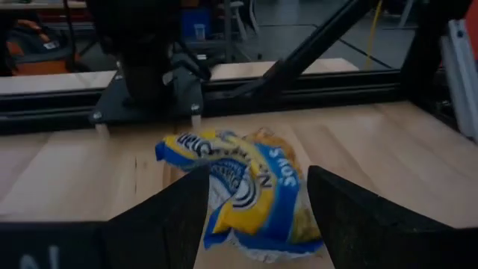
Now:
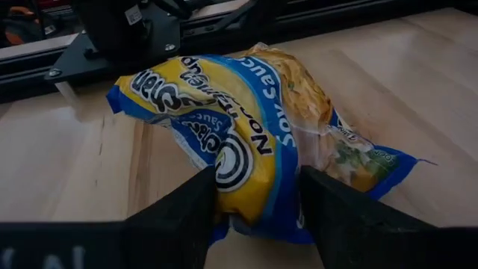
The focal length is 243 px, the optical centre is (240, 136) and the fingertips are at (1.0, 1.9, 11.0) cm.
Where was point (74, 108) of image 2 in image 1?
[107, 146]
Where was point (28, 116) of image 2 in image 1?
[67, 148]
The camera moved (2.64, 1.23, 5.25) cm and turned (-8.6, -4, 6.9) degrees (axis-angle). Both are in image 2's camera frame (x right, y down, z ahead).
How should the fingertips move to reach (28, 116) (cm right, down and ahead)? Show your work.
In image 1: (67, 148)
Lens distortion: small
Corrected for the turn = (67, 148) rotated by (8.6, 4, -6.9) degrees = (92, 131)
Disparity in x = 92 − 28 = 64 px
Pixels from centre = 92 − 240 = -148 px
Depth = (focal length × move right − pixels from centre × move ahead) ÷ disparity = (243 × 2.64 − (-148) × 5.25) ÷ 64 = (641.52 − (-777)) ÷ 64 = 1418.52 ÷ 64 = 22.2 cm
Right of the camera ≈ -19.8 cm
Down from the camera ≈ -1.9 cm
Offset = (right, down, depth) − fingertips = (-19.8, -1.9, 22.2) − (1.0, 1.9, 11.0) = (-20.8, -3.8, 11.2) cm
Would the fingertips close on that exact spot? no
